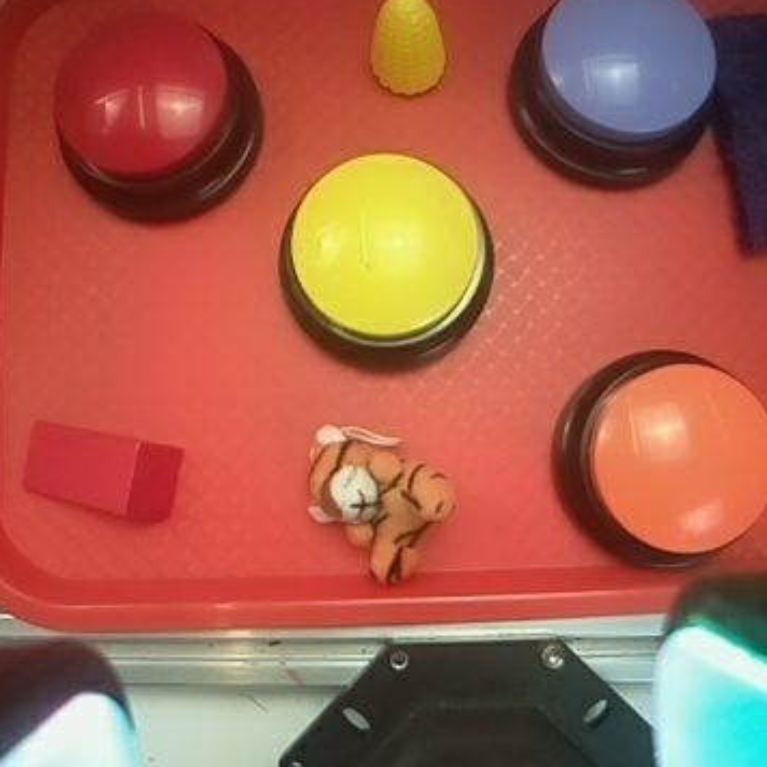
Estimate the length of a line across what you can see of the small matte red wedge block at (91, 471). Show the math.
Actual size ≈ 6.1 cm
Endpoints: (29, 458), (174, 489)
Apparent size = √((174 - 29)² + (489 - 458)²) = 148 px
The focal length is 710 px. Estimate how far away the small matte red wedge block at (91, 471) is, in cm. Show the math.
Depth = focal length × actual size / apparent size = 710 × 6.1 / 148 = 29.3 cm
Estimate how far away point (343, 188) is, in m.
0.273
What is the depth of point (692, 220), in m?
0.311
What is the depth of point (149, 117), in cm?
28.0
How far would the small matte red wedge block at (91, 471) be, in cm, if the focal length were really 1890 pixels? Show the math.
Depth = focal length × actual size / apparent size = 1890 × 6.1 / 148 = 77.9 cm
